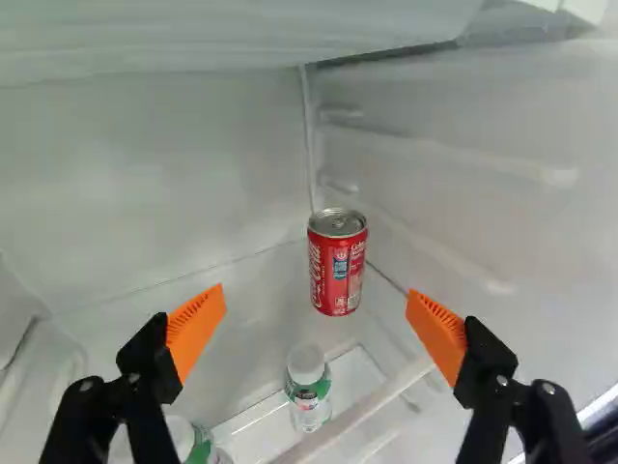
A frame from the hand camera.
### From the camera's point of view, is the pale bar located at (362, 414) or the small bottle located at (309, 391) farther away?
the small bottle

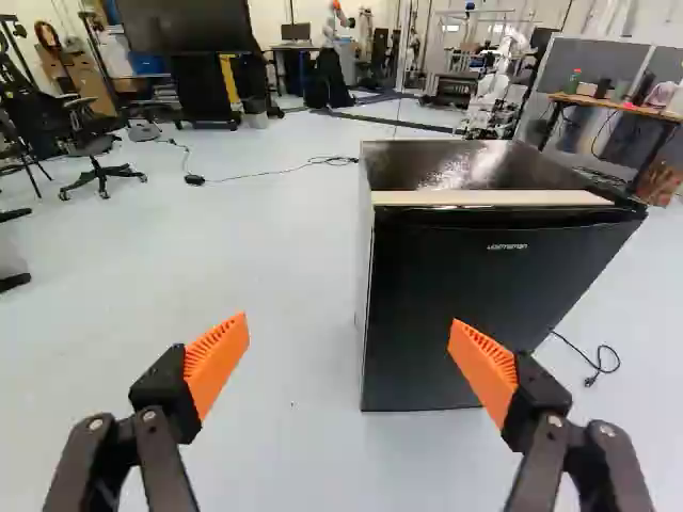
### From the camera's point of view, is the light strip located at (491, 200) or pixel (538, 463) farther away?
the light strip located at (491, 200)

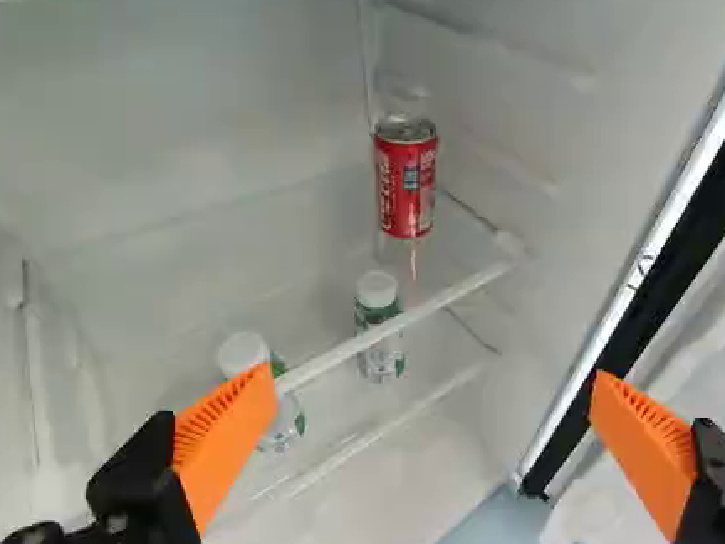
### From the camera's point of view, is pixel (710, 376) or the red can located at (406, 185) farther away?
the red can located at (406, 185)

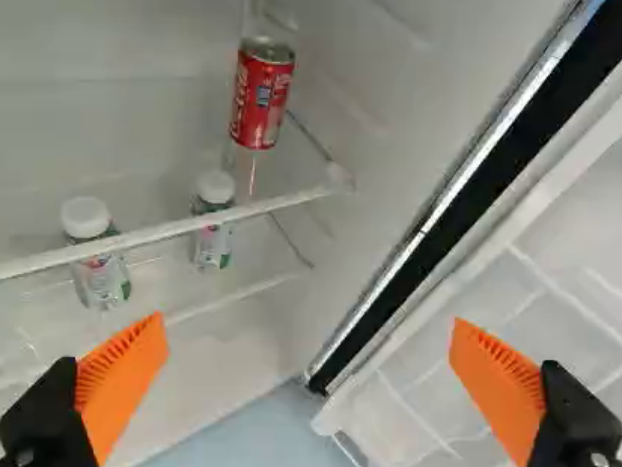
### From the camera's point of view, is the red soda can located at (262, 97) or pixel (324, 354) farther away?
pixel (324, 354)

